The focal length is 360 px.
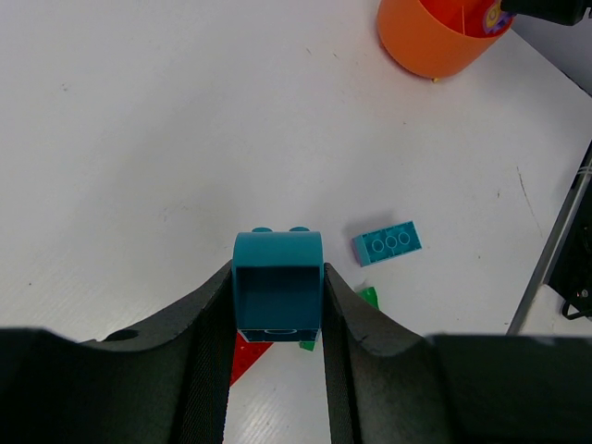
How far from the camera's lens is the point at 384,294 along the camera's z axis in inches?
15.73

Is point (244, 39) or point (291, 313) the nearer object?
point (291, 313)

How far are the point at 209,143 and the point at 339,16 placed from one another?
259 millimetres

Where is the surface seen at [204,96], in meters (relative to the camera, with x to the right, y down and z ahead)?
(-0.100, -0.142, 0.402)

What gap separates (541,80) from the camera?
21.61 inches

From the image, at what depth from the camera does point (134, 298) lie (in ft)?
1.102

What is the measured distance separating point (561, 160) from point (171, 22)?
559 mm

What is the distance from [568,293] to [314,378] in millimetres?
346

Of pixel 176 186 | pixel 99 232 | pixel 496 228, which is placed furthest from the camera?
pixel 496 228

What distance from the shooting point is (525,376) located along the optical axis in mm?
31

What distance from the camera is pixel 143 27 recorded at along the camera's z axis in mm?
404

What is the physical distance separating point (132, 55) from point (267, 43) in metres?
0.156

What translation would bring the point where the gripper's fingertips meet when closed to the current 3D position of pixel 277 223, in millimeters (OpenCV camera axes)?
(-12, -19, 239)

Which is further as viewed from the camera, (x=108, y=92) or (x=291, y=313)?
(x=108, y=92)

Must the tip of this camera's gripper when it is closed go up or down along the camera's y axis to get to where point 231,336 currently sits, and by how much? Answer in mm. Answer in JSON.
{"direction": "down", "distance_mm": 20}

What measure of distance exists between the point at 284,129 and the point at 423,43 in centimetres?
19.0

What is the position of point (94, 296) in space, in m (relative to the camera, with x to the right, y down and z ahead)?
(-0.183, 0.066, 0.328)

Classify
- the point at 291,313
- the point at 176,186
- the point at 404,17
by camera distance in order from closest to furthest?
the point at 291,313
the point at 176,186
the point at 404,17

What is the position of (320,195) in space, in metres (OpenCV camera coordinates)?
(0.029, -0.032, 0.409)

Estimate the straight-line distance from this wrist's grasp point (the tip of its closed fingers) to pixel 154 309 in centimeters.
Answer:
23.5

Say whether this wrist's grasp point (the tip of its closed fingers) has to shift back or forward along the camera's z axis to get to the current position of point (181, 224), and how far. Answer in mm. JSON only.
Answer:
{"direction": "forward", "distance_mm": 213}

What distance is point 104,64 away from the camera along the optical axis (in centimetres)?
38.2

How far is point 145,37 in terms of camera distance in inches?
15.80

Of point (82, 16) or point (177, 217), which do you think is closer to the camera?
point (177, 217)

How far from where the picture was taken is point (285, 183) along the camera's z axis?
1.317ft

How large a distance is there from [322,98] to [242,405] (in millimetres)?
349

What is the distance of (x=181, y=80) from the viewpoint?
40.0cm
